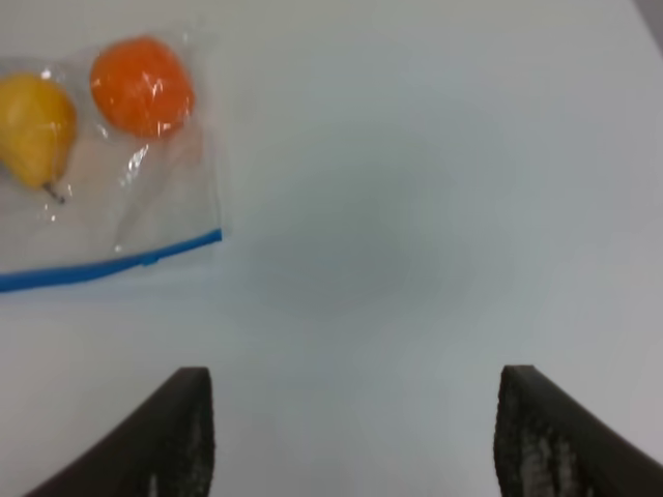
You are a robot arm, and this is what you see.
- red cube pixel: no red cube in view
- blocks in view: false
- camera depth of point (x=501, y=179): 44.6 cm
